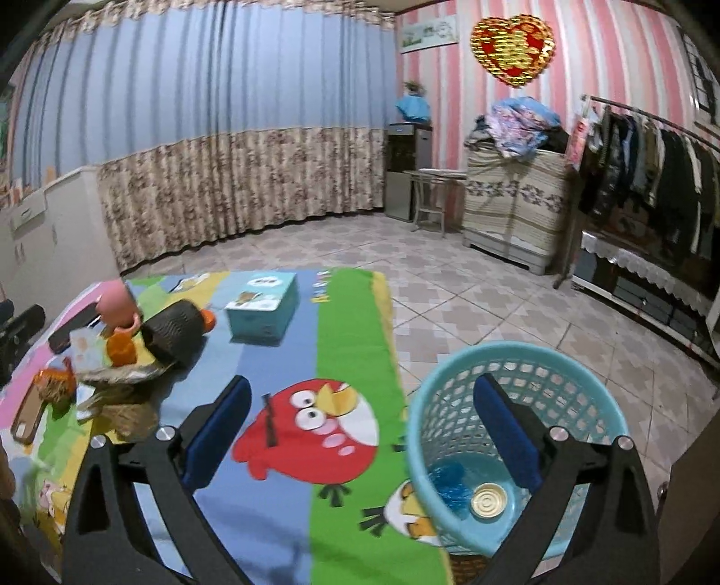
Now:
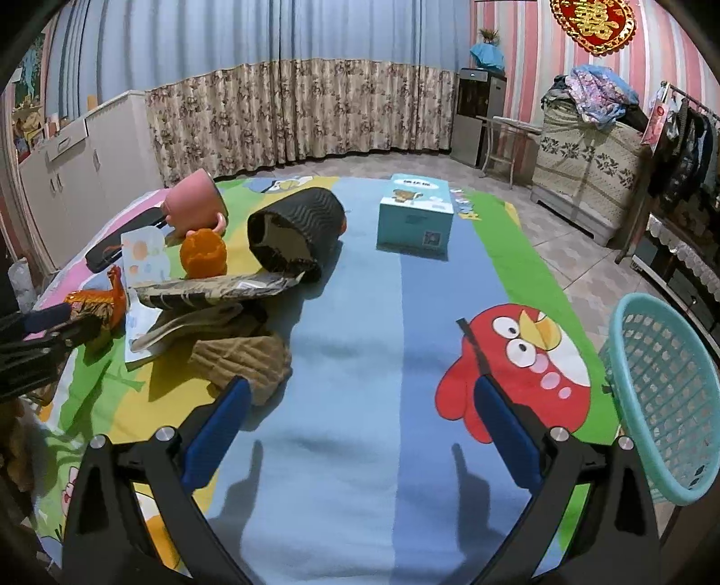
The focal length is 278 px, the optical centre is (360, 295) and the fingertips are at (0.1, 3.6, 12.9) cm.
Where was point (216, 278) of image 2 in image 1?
[125, 367]
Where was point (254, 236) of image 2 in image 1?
[146, 338]
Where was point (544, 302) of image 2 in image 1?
[355, 374]
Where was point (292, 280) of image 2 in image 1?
[162, 370]
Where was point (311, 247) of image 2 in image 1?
[172, 349]
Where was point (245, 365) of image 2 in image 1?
[127, 419]
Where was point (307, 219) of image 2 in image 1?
[169, 329]
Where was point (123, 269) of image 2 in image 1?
[72, 358]
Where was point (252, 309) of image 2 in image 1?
[138, 389]
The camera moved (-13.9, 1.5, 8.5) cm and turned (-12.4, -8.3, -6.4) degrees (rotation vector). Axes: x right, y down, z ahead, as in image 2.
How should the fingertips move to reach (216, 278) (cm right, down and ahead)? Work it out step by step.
Match in image 1: (125, 367)
Lens distortion: too large to triangulate
Estimated depth ≈ 20.0 cm
Right of the camera ≈ -11.5 cm
Down from the camera ≈ -1.4 cm
Offset = (right, down, depth) - fingertips = (-11.5, -1.4, 20.0) - (0.1, 3.6, 12.9) = (-11.6, -5.0, 7.1) cm
Between the fingers? no
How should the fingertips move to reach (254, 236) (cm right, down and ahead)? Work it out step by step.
Match in image 1: (146, 338)
Lens distortion: too large to triangulate
Estimated depth ≈ 22.6 cm
Right of the camera ≈ -9.3 cm
Down from the camera ≈ -5.2 cm
Offset = (right, down, depth) - fingertips = (-9.3, -5.2, 22.6) - (0.1, 3.6, 12.9) = (-9.4, -8.8, 9.7) cm
Between the fingers? no
